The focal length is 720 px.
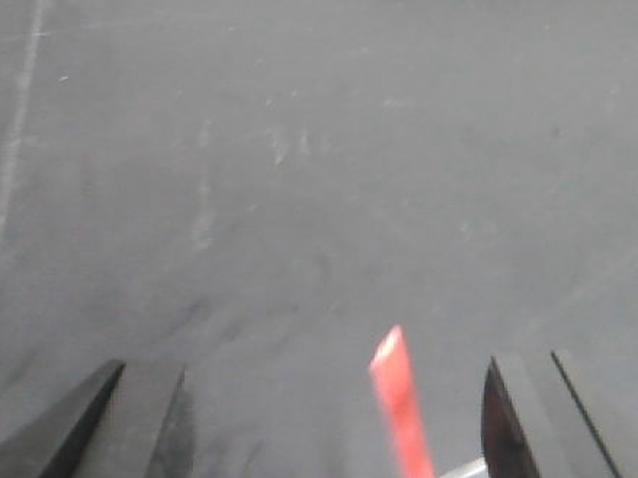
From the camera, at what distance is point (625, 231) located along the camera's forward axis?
11.91 inches

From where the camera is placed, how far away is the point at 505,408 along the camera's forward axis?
9.7 cm

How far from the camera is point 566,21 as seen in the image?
36.1 centimetres

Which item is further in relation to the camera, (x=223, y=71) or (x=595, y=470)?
(x=223, y=71)

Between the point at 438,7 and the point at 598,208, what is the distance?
0.126 metres

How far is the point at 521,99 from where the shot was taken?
1.080 feet

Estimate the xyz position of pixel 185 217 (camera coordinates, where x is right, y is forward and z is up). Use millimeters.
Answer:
(-50, 268, 8)

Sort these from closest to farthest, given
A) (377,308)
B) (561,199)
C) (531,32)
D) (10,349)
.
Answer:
(10,349) → (377,308) → (561,199) → (531,32)

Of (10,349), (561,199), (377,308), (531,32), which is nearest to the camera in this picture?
(10,349)

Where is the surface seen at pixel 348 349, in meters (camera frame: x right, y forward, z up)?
(0.010, 0.255, -0.039)

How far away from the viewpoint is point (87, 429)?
0.297ft

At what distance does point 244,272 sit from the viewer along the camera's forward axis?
262 mm

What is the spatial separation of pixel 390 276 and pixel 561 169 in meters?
0.101

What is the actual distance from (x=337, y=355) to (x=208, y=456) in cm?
5.5

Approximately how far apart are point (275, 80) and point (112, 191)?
87mm

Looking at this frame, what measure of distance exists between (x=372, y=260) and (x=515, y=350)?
0.063 m

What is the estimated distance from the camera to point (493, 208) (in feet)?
0.972

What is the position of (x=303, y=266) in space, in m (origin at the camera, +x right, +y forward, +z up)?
(-0.006, 0.267, -0.010)

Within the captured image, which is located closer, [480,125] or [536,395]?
[536,395]

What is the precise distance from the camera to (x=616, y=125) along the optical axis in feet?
1.088

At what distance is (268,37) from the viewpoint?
32.0cm

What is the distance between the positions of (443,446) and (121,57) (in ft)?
0.654

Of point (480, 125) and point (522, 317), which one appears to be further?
point (480, 125)
